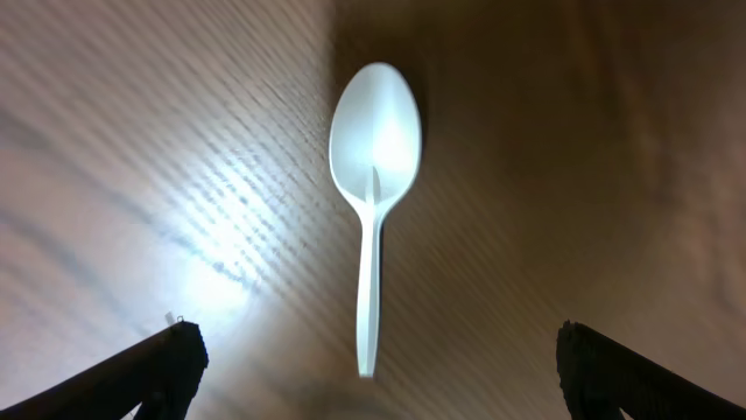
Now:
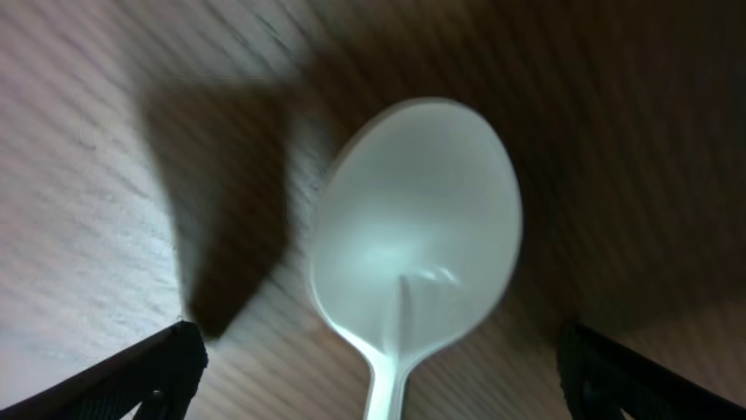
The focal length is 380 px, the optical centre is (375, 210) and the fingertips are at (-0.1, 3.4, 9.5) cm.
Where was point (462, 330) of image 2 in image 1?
[403, 190]
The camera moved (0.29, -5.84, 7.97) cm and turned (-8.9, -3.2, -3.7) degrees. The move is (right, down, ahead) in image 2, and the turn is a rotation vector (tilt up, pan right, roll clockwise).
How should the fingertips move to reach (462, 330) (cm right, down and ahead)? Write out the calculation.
Same point in image 1: (403, 190)
Lens distortion: small
Without the rotation = (403, 190) rotated by (8.9, 3.2, 3.7) degrees = (428, 132)
Shift in y = 132 - 330 = -198 px
Pixels from centre = 132 - 210 = -78 px
Depth = (focal length · move down - pixels from centre · move ahead) / shift = (380 · (-5.84) - (-78) · 7.97) / (-198) = (-2219.2 - (-621.66)) / (-198) = -1597.54 / (-198) = 8.1 cm
Right of the camera = (x - centre x) · depth / focal length = (462 - 375) · 8.1 / 380 = 1.9 cm
Down from the camera = (y - centre y) · depth / focal length = (330 - 210) · 8.1 / 380 = 2.6 cm
Offset = (right, down, depth) - fingertips = (1.9, 2.6, 8.1) - (-0.1, 3.4, 9.5) = (2.0, -0.8, -1.4) cm
Between the fingers? maybe
